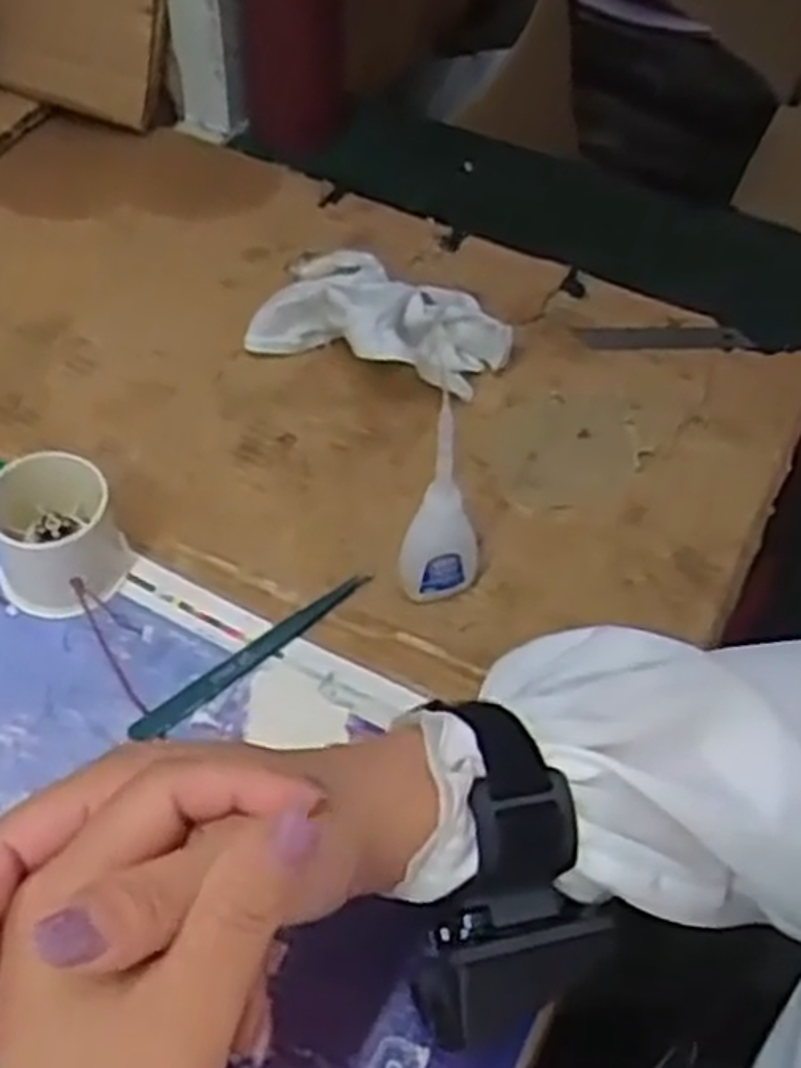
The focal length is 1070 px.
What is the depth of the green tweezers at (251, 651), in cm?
46.4
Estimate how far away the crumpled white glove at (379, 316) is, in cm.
57.3
